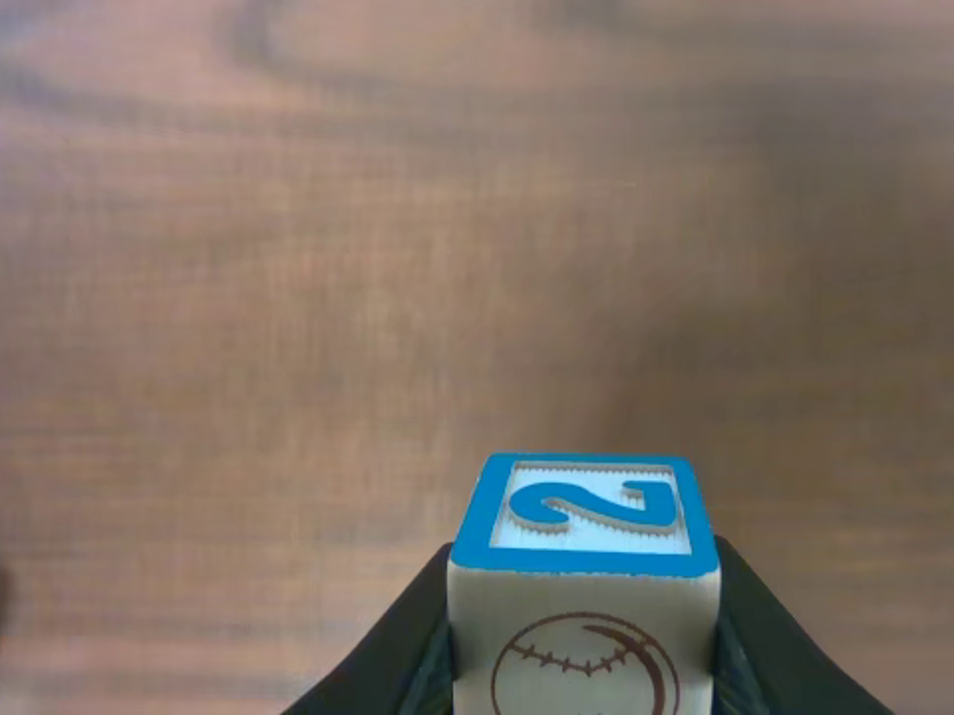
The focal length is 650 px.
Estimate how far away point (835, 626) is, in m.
0.15
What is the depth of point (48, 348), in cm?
17.6
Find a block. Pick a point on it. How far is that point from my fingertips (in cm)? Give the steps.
Where the fingertips would meet: pixel (570, 591), depth ≈ 9.5 cm
Block: pixel (585, 563), depth ≈ 7.6 cm
Ahead = object depth − fingertip depth = 7.6 − 9.5 = -1.9 cm
Right of the fingertips ≈ 0.2 cm
Down from the fingertips ≈ -1.0 cm
Total distance = √(ahead² + right² + down²) = √((-1.9)² + 0.2² + (-1.0)²) = 2.2 cm
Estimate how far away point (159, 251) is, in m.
0.18
